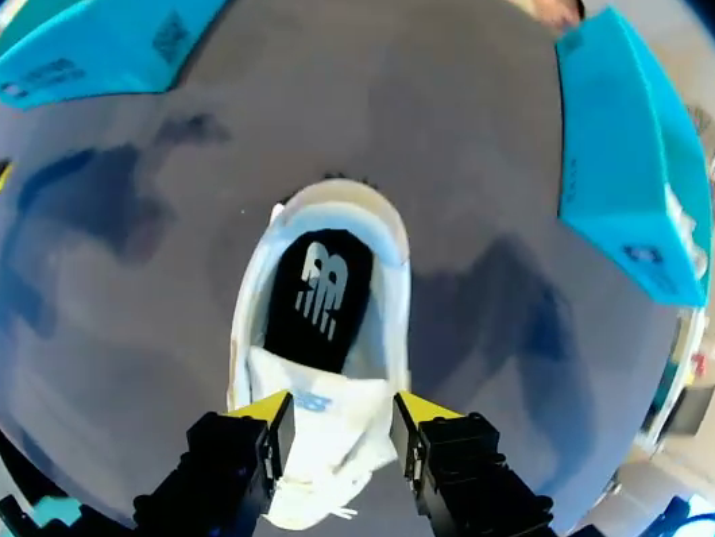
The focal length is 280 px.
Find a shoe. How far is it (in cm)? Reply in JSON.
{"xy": [320, 321], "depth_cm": 18.1}
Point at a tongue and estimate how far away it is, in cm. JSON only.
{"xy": [339, 409], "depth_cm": 13.2}
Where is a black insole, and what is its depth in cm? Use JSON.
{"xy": [320, 293], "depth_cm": 17.8}
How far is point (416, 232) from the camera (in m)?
0.222
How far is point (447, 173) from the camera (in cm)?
21.7
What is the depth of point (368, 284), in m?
0.177
